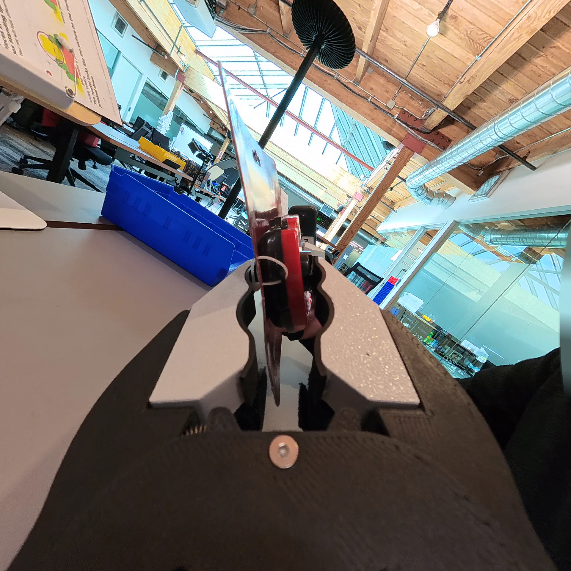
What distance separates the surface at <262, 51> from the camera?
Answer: 3.75 m.
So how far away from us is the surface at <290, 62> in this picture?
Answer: 3.69 m.
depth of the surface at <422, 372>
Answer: 0.07 m.
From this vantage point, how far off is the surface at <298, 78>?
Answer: 1.34 m.
